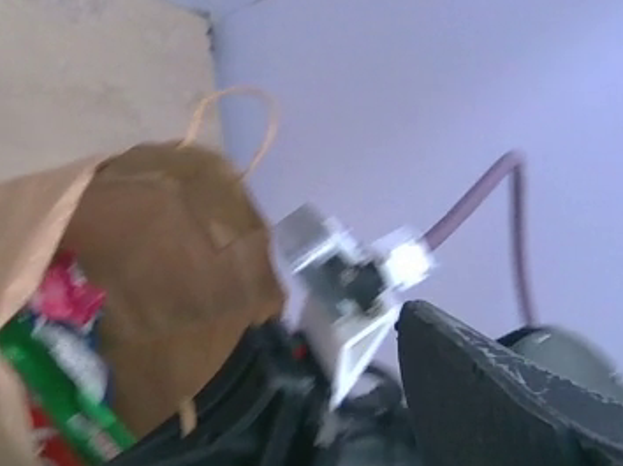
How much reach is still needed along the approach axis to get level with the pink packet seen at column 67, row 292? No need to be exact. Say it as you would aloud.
Two hundred twenty-six millimetres.
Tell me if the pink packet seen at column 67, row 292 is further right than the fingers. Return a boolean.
False
